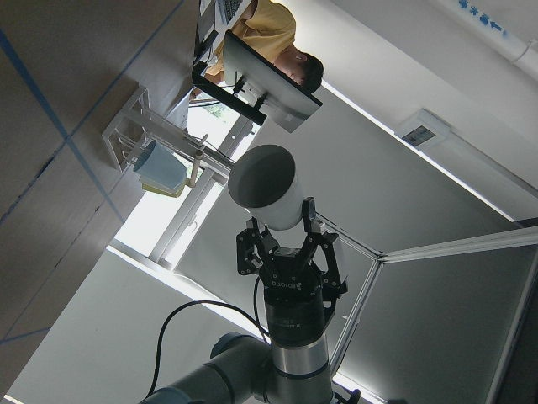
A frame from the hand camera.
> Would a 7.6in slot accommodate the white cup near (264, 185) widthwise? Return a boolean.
True
